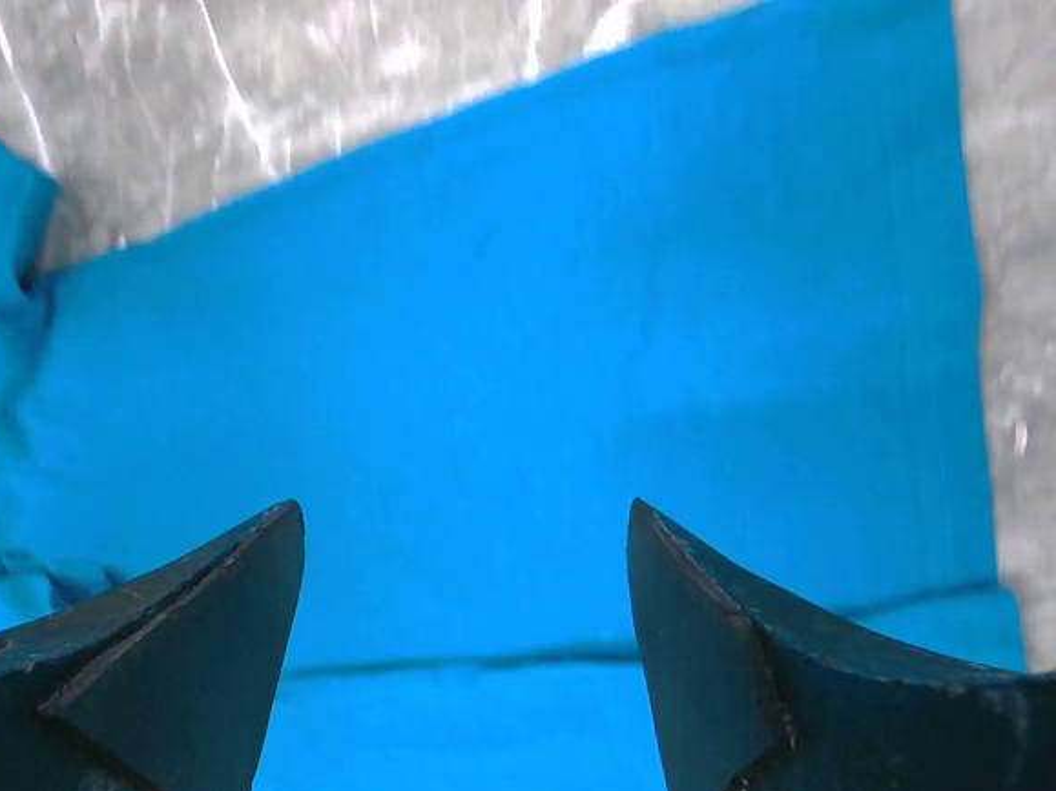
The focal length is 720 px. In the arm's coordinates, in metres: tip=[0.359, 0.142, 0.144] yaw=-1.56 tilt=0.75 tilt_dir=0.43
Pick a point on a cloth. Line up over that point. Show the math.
Cloth: at (673, 274)
Going straight down, the gripper lands at: (600, 417)
Error right in the image: about 0.025 m
Error up in the image: about 0.052 m
Image right, in the arm's axes = (cos(yaw), sin(yaw)) = (cos(-1.56), sin(-1.56)) = (0.011, -1.000)
Image up, in the arm's axes = (-sin(yaw), cos(yaw)) = (1.000, 0.011)
Move = error right * image right + error up * image up = 0.025 * (0.011, -1.000) + 0.052 * (1.000, 0.011) = (0.052, -0.024) m
Goal = tip + move = (0.359, 0.142) + (0.052, -0.024) = (0.411, 0.118) m
Distance to move = sqrt(0.052^2 + (-0.024)^2) = 0.057 m
Already lined up (within 0.02 m)? 0.057 >= 0.02, so no
